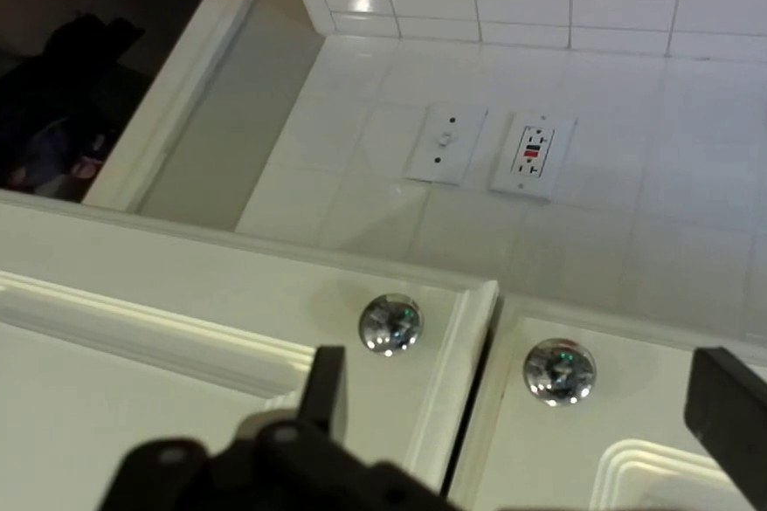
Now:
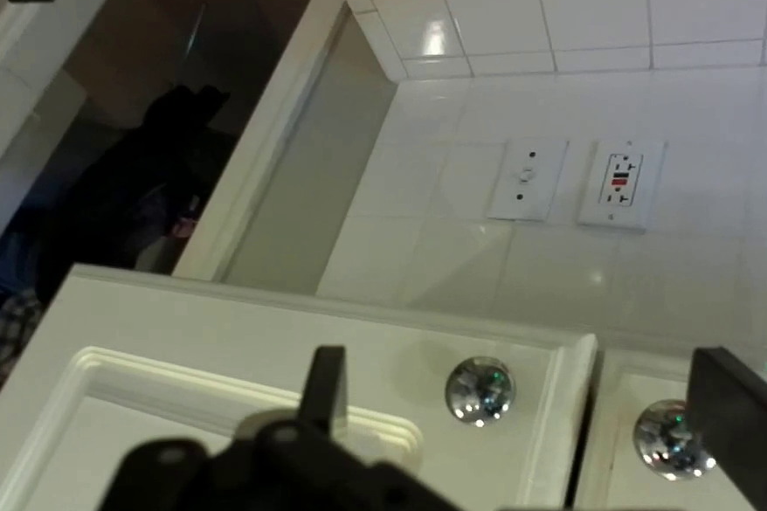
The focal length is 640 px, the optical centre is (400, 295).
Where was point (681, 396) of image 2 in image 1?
[567, 336]
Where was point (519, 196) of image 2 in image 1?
[437, 160]
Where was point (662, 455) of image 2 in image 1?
[546, 386]
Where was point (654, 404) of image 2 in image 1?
[542, 342]
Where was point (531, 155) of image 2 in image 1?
[451, 120]
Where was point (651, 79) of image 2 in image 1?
[567, 58]
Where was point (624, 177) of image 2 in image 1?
[535, 150]
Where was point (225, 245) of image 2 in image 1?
[136, 186]
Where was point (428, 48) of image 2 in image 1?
[358, 4]
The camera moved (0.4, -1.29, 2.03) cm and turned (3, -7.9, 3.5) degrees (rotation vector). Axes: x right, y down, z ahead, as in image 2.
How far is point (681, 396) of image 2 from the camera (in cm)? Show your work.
Match in image 1: (567, 336)
Lens distortion: small
Without the rotation = (567, 336) rotated by (-3, 7.9, -3.5) degrees = (670, 359)
Disparity in y = 359 - 396 = -37 px
Pixels from centre = 359 - 295 = 64 px
Depth = (focal length × move down - pixels from centre × move ahead) / disparity = (640 × (-1.29) - 64 × 2.03) / (-37) = (-825.6 - 129.92) / (-37) = -955.52 / (-37) = 25.8 cm
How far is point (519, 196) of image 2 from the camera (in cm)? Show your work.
Match in image 1: (437, 160)
Lens distortion: small
Without the rotation = (437, 160) rotated by (-3, 7.9, -3.5) degrees = (519, 188)
Disparity in y = 188 - 196 = -8 px, too small to triangulate
Estimated depth ≈ 74.3 cm
